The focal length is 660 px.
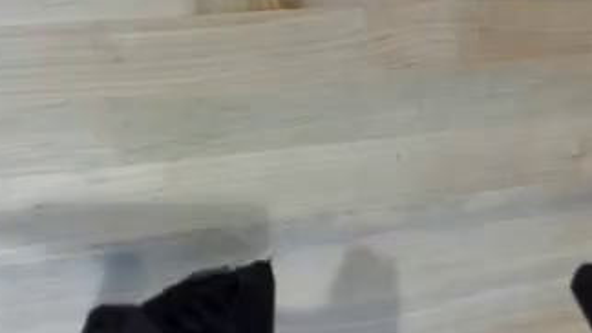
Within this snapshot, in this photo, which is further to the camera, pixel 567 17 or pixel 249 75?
pixel 567 17

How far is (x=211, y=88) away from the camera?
435mm

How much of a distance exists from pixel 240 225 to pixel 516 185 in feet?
0.67

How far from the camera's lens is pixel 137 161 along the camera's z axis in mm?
419

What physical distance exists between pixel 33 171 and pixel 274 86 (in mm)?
162

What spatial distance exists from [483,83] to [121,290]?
0.29 meters

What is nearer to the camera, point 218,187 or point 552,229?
point 218,187

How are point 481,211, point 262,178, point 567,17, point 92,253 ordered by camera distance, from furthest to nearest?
point 567,17 > point 481,211 > point 262,178 > point 92,253

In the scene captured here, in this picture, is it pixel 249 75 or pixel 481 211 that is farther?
pixel 481 211

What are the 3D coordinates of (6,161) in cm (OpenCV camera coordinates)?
(-17.5, -0.3, 39.9)

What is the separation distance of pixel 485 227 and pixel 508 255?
0.03 m

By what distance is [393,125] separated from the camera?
1.527ft

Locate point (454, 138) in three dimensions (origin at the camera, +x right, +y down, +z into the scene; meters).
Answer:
(0.111, -0.019, 0.476)

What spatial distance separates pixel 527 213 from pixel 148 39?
29.0 cm

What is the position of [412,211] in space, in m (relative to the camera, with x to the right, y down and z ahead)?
(0.080, 0.031, 0.463)

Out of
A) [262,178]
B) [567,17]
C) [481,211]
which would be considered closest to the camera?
[262,178]

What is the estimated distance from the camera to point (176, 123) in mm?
428

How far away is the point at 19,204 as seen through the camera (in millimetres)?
398

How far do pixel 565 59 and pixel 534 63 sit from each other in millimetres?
26

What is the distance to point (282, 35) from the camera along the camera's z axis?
1.481 ft

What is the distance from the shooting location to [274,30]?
17.74 inches

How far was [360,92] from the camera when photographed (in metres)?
0.46

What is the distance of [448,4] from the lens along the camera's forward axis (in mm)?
485
